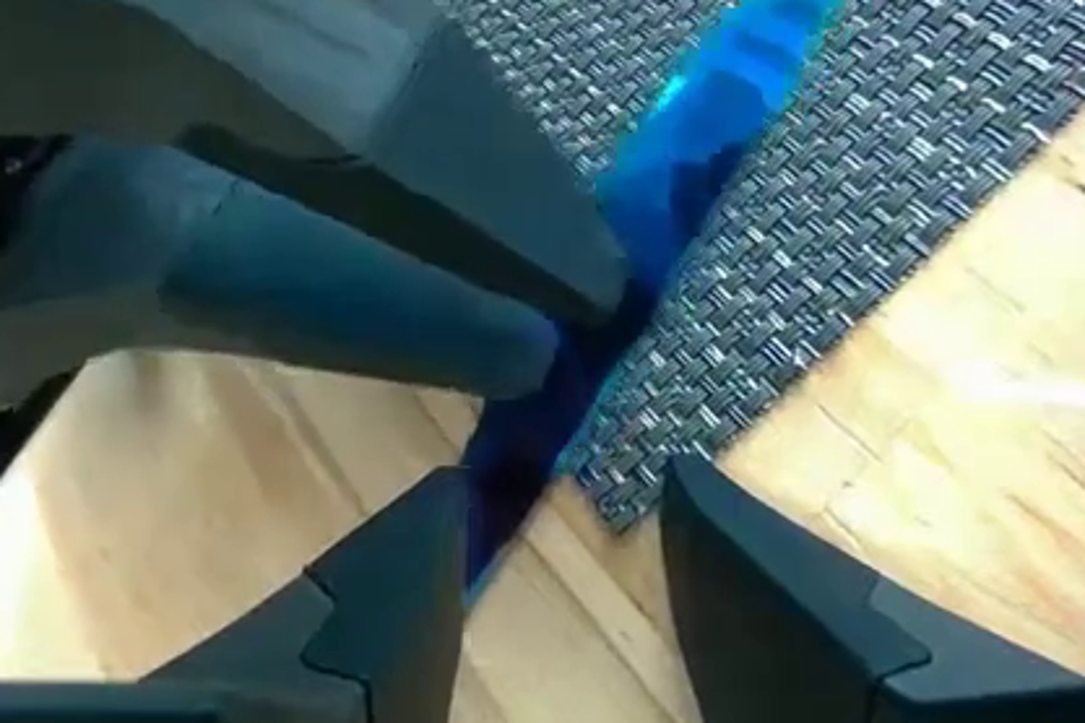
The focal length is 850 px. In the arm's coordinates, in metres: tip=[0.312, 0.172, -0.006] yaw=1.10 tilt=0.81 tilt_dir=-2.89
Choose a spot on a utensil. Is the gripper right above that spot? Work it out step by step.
Utensil: at (511, 490)
Where the gripper would land: (617, 520)
Error right in the image ~ -0.016 m
Error up in the image ~ 0.005 m
Image right, in the arm's axes = (cos(yaw), sin(yaw)) = (cos(1.10), sin(1.10)) = (0.454, 0.891)
Image up, in the arm's axes = (-sin(yaw), cos(yaw)) = (-0.891, 0.454)
Move = error right * image right + error up * image up = -0.016 * (0.454, 0.891) + 0.005 * (-0.891, 0.454) = (-0.012, -0.012) m
Goal = tip + move = (0.312, 0.172) + (-0.012, -0.012) = (0.300, 0.160) m
Length of the move = sqrt((-0.012)**2 + (-0.012)**2) = 0.017 m
Lined up (within 0.02 m)? 0.017 < 0.02, so yes
